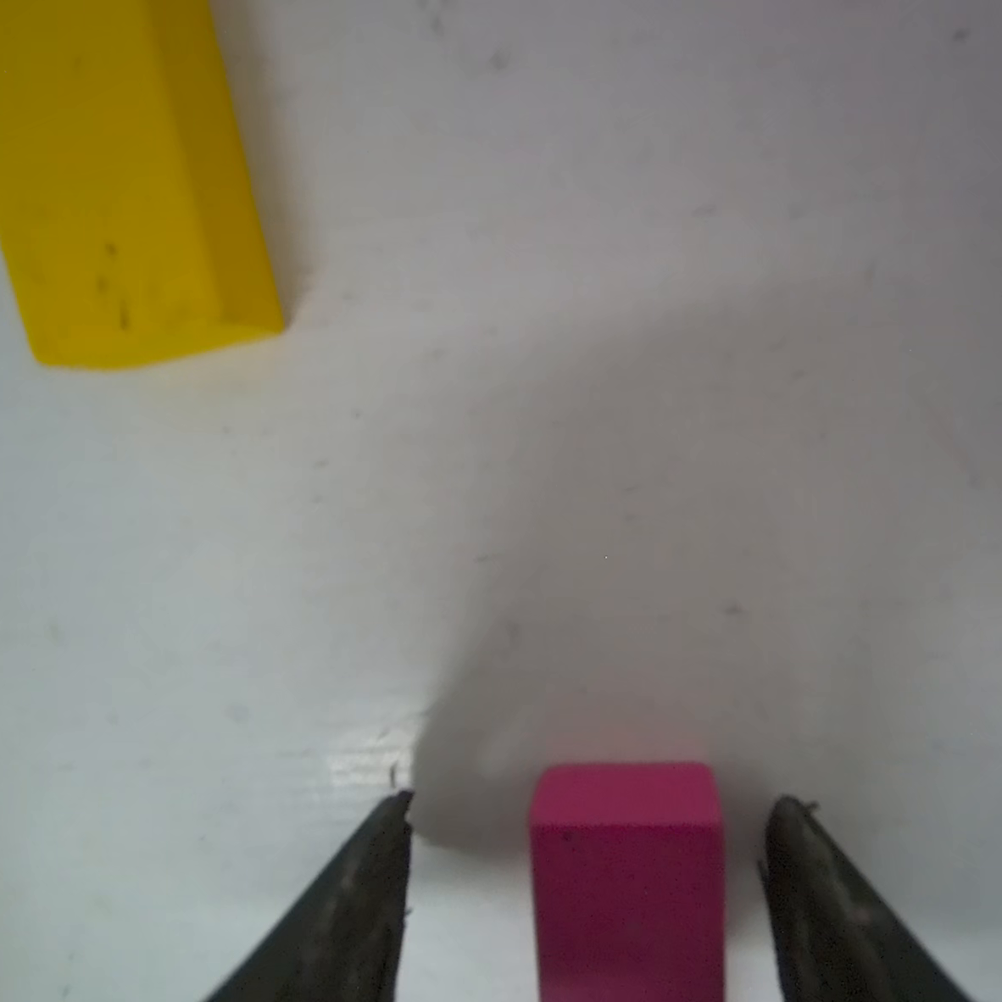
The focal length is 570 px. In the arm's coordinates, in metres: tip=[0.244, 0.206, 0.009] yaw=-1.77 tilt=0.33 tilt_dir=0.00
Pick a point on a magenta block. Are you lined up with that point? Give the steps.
Magenta block: pixel (626, 879)
Spot straight below the gripper: (602, 836)
Error right in the image ≈ 0.004 m
Error up in the image ≈ 0.003 m
Image right, in the arm's axes = (cos(yaw), sin(yaw)) = (cos(-1.77), sin(-1.77)) = (-0.198, -0.980)
Image up, in the arm's axes = (-sin(yaw), cos(yaw)) = (0.980, -0.198)
Move = error right × image right + error up × image up = 0.004 × (-0.198, -0.980) + 0.003 × (0.980, -0.198) = (0.002, -0.005) m
Target = tip + move = (0.244, 0.206) + (0.002, -0.005) = (0.246, 0.201) m
Length of the move = √(0.002² + (-0.005)²) = 0.005 m
Lined up (within 0.02 m)? 0.005 < 0.02, so yes
